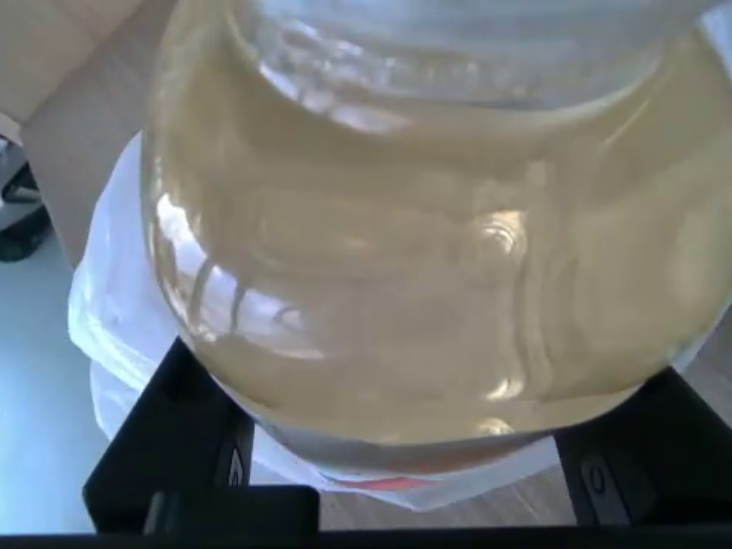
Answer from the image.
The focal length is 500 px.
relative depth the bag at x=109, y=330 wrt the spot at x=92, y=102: -28.0 centimetres
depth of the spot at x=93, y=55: 49.2 centimetres
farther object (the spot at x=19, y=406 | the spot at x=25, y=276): the spot at x=25, y=276
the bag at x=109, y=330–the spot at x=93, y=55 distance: 43.9 centimetres
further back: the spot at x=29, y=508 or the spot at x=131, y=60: the spot at x=29, y=508
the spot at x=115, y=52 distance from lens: 48.0 centimetres
